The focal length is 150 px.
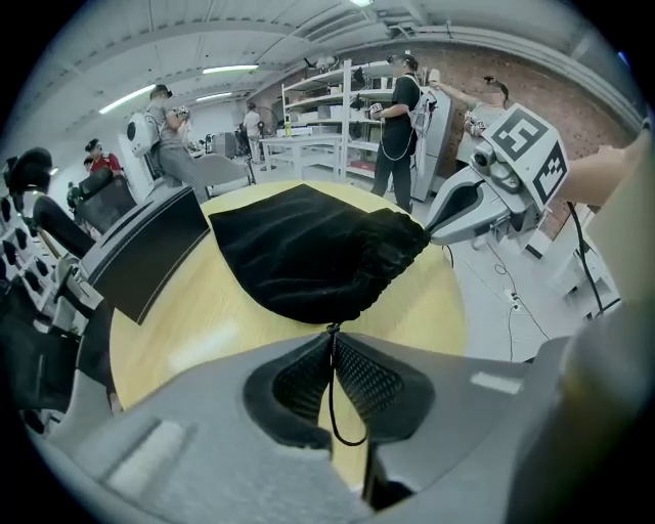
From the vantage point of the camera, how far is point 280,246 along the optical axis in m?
0.209

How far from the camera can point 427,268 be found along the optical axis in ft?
0.642

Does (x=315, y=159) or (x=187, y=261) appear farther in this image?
(x=315, y=159)

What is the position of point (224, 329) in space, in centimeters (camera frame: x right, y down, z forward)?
(-11.0, 7.5, 13.6)

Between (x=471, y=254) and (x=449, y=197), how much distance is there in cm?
168.7

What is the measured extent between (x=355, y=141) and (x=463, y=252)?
2.330 meters

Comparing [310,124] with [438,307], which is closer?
[438,307]

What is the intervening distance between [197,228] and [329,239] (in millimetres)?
229

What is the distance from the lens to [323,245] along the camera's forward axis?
0.676ft

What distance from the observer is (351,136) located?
7.274 ft

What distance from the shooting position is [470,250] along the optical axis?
4.251 feet

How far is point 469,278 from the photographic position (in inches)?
41.32

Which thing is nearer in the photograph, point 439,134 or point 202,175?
point 202,175

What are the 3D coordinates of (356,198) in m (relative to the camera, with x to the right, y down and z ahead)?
(0.065, -0.144, 0.355)

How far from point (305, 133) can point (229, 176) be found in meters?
0.903

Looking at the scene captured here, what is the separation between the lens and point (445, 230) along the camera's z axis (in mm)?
163

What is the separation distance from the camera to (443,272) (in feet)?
0.626

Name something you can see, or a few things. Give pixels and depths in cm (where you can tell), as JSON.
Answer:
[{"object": "thin black drawstring", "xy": [330, 384]}, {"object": "bag", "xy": [306, 250], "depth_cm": 20.1}]
